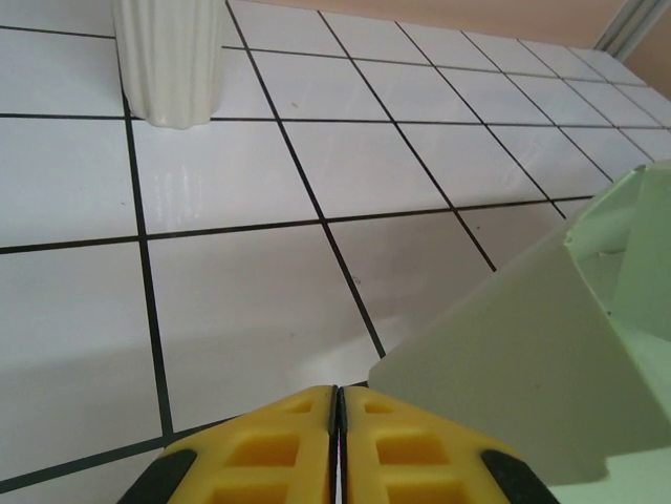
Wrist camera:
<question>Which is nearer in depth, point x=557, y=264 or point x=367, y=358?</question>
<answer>point x=557, y=264</answer>
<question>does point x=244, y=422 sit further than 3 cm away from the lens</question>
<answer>yes</answer>
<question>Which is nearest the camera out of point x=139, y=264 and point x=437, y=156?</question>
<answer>point x=139, y=264</answer>
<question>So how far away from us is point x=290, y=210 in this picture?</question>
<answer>about 24.7 cm</answer>
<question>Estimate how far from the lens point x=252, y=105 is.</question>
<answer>about 30.4 cm</answer>
